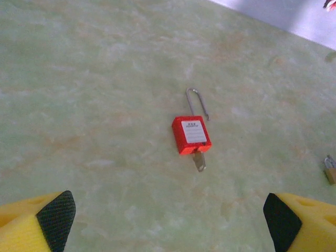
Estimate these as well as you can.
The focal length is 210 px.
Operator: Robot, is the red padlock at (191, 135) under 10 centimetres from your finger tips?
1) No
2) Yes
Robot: 1) No
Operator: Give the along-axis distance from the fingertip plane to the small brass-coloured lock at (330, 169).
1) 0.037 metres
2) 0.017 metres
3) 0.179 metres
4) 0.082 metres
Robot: 3) 0.179 metres
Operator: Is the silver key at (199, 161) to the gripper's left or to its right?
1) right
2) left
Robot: 1) right
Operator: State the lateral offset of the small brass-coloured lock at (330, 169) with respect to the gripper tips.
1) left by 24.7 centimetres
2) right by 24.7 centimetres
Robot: 2) right by 24.7 centimetres
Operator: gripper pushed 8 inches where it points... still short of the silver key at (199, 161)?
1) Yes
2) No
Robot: 2) No
